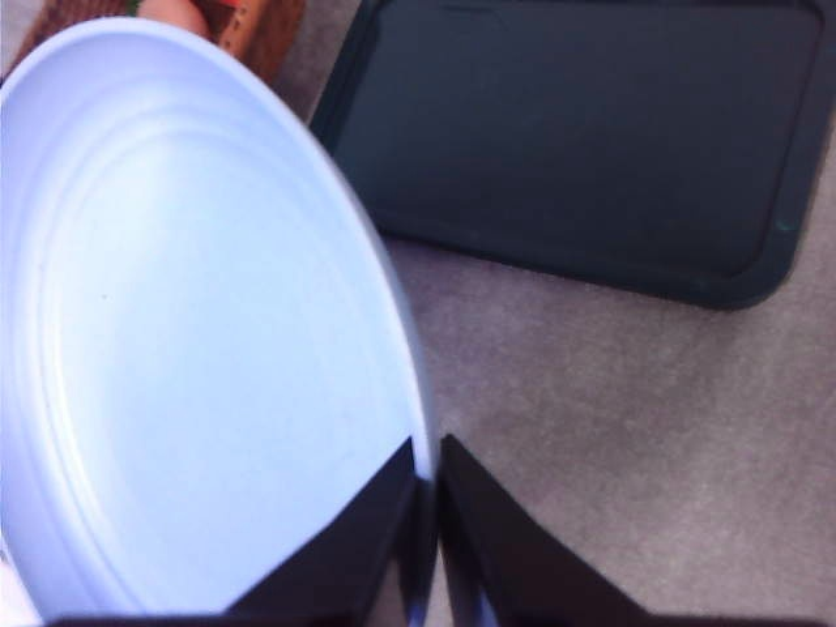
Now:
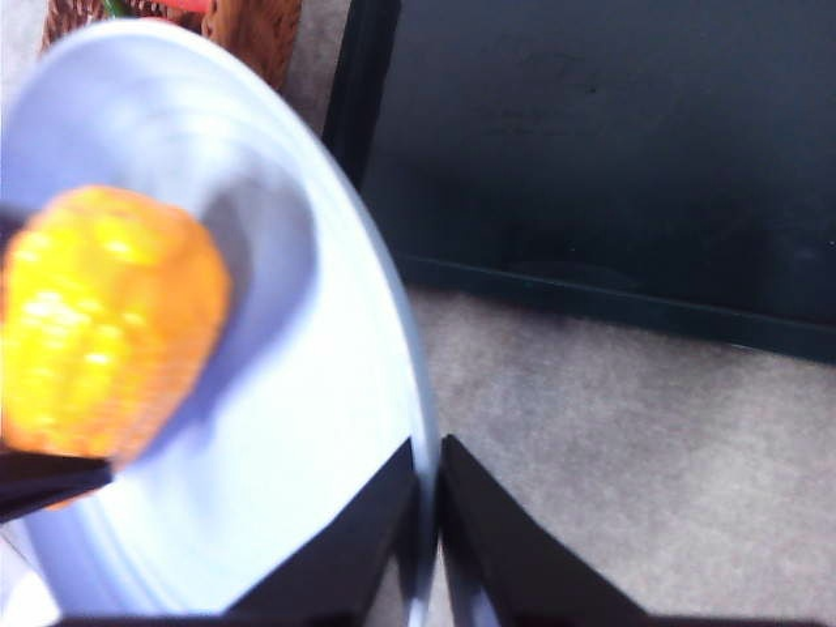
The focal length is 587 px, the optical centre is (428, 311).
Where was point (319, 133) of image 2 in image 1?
[309, 121]
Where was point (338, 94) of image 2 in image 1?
[334, 86]
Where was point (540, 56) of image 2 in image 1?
[502, 82]
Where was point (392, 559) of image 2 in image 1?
on the gripper
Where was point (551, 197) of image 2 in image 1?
[503, 179]
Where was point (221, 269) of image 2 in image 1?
hidden
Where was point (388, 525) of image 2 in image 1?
on the gripper
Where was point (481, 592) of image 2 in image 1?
on the gripper
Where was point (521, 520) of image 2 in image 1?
on the gripper
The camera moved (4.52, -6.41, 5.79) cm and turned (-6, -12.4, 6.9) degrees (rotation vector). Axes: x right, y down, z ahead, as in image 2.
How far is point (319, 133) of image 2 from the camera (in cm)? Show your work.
Match in image 1: (309, 121)
Lens distortion: small
With the camera's turn undone = (309, 121) rotated by (6, 12.4, -6.9) degrees = (409, 65)
Disparity in x = 409 - 319 = 90 px
Pixels from centre = 409 - 428 = -19 px
Depth = (focal length × move right - pixels from centre × move ahead) / disparity = (587 × 4.52 - (-19) × 5.79) / 90 = (2653.24 - (-110.01)) / 90 = 2763.25 / 90 = 30.7 cm
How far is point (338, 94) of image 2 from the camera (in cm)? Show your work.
Match in image 1: (334, 86)
Lens distortion: small
With the camera's turn undone = (334, 86) rotated by (6, 12.4, -6.9) degrees = (429, 23)
Disparity in x = 429 - 338 = 91 px
Pixels from centre = 429 - 428 = 1 px
Depth = (focal length × move right - pixels from centre × move ahead) / disparity = (587 × 4.52 - 1 × 5.79) / 91 = (2653.24 - 5.79) / 91 = 2647.45 / 91 = 29.1 cm
